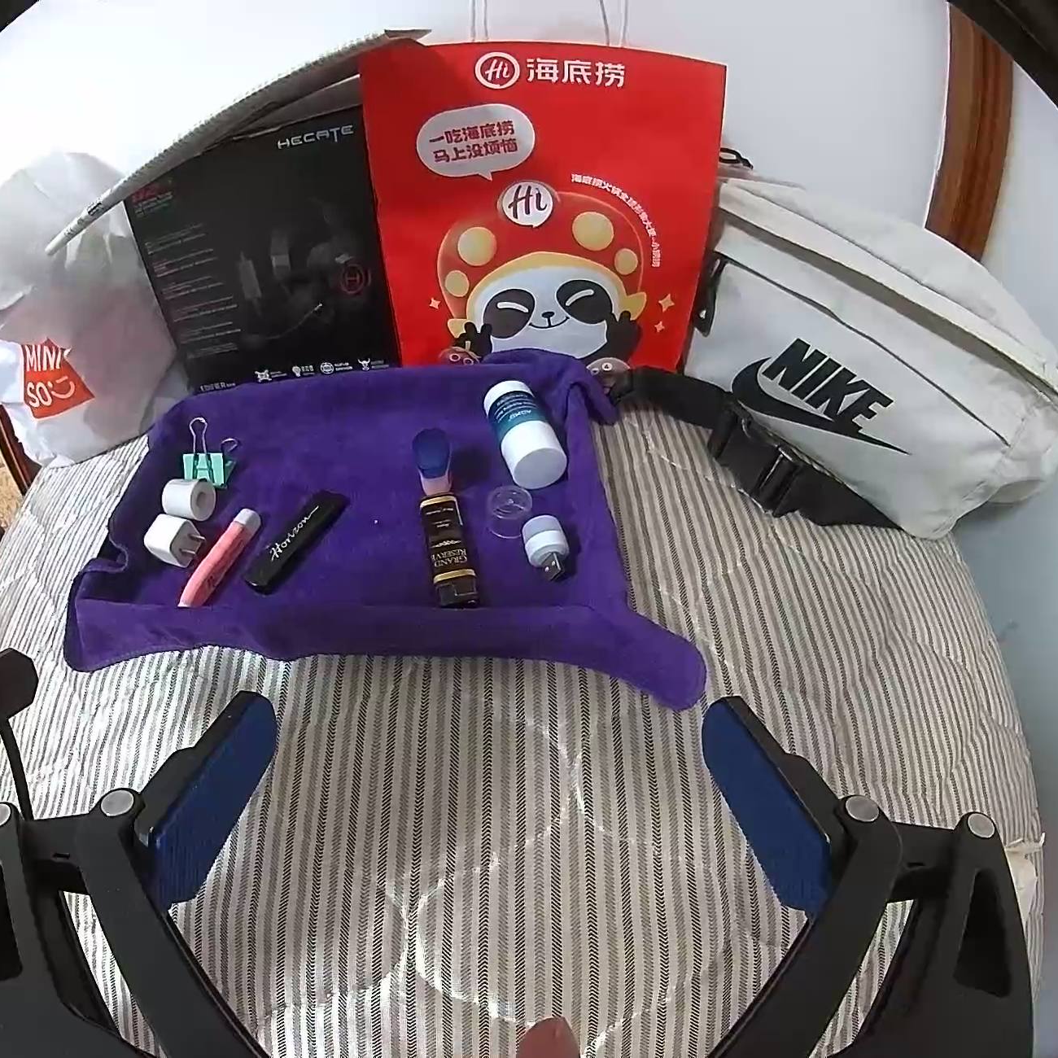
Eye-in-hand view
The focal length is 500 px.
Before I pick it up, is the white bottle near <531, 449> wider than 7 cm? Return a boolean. false
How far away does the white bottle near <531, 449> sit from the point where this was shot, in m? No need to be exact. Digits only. 0.29
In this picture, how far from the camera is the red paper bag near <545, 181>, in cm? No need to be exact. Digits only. 26
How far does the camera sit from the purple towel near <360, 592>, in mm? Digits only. 279
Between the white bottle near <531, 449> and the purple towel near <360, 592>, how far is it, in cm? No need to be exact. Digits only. 13
